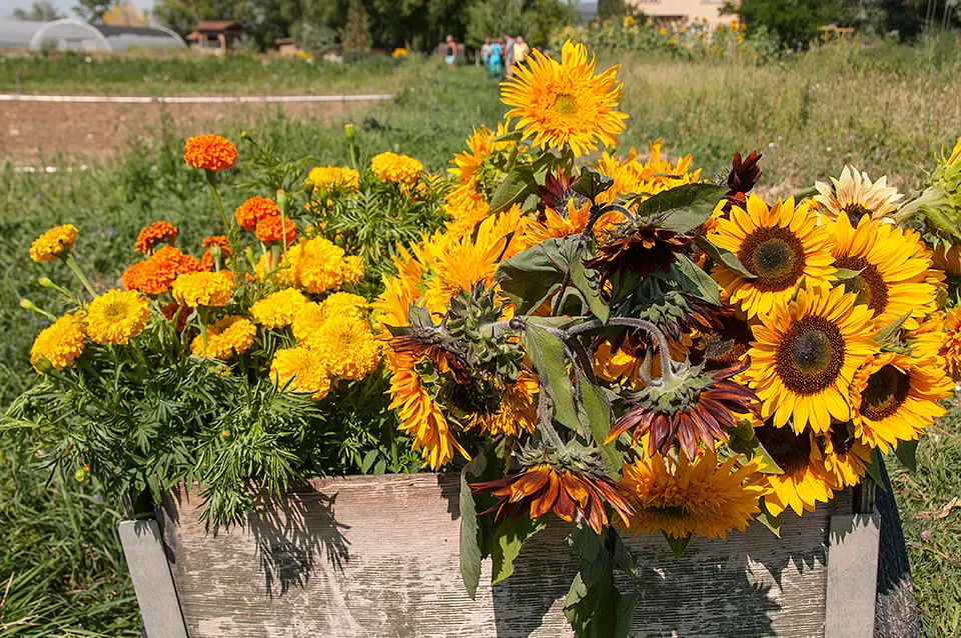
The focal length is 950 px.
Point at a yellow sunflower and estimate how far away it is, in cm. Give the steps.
Pixel: (810, 357)
Edges: (778, 426), (842, 288)
Span in the image = sqrt((842 - 778)^2 + (426 - 288)^2) = 152 px
Physical span: about 11.9 cm
Distance from the camera = focal length * physical span / span in the image = 950 * 11.9 / 152 = 74.4 cm
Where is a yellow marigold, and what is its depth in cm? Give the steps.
Pixel: (345, 347)
Edges: (317, 330), (376, 365)
Span in the image = sqrt((376 - 317)^2 + (365 - 330)^2) = 69 px
Physical span: about 6.2 cm
Distance from the camera = focal length * physical span / span in the image = 950 * 6.2 / 69 = 85.4 cm
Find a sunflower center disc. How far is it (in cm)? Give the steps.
Pixel: (810, 355)
Edges: (795, 393), (824, 318)
Span in the image = sqrt((824 - 795)^2 + (393 - 318)^2) = 80 px
Physical span: about 6.3 cm
Distance from the camera = focal length * physical span / span in the image = 950 * 6.3 / 80 = 74.8 cm
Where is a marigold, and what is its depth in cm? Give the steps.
Pixel: (159, 271)
Edges: (123, 284), (195, 259)
Span in the image = sqrt((195 - 123)^2 + (284 - 259)^2) = 76 px
Physical span: about 7.7 cm
Distance from the camera = focal length * physical span / span in the image = 950 * 7.7 / 76 = 96.2 cm
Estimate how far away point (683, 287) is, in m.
0.723
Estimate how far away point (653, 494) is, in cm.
78.0
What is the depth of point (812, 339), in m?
0.742
